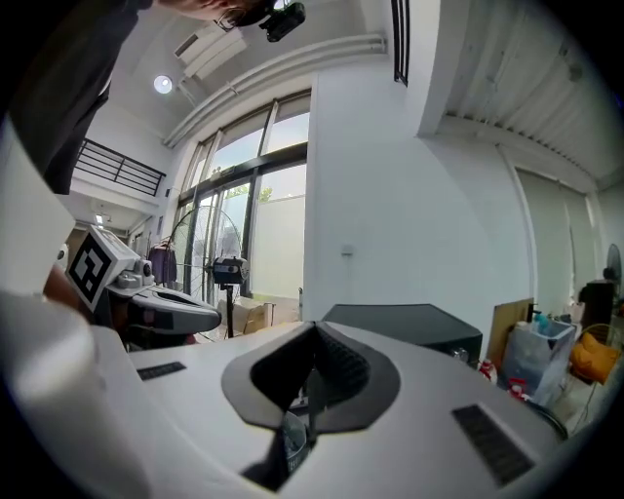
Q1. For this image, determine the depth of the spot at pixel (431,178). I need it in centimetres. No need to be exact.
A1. About 103 cm

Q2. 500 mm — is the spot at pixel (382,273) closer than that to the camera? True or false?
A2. False

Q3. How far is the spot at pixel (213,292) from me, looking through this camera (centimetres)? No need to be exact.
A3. About 203 cm

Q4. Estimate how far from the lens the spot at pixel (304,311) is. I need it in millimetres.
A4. About 1236 mm

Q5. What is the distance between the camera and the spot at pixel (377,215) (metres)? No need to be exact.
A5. About 1.15 m

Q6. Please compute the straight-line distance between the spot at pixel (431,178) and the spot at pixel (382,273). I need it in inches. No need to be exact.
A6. About 38 in

